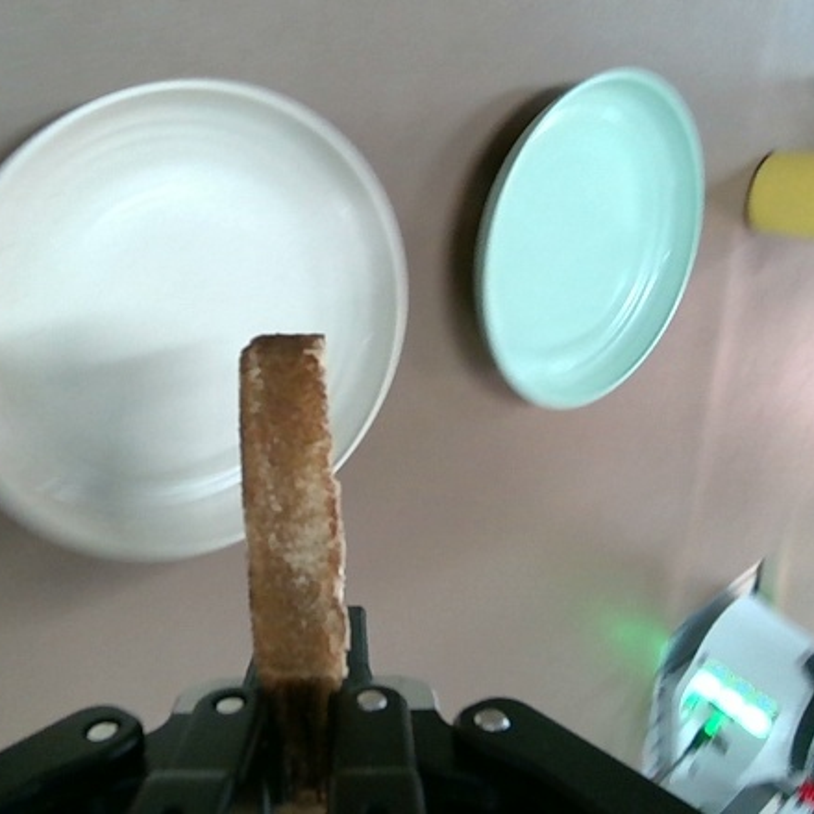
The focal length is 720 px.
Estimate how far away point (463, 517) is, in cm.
47.1
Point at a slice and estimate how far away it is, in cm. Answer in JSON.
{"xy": [293, 502], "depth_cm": 12.1}
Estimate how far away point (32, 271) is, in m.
0.263
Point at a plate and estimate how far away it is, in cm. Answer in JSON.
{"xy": [119, 332], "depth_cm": 29.0}
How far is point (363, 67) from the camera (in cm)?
33.1
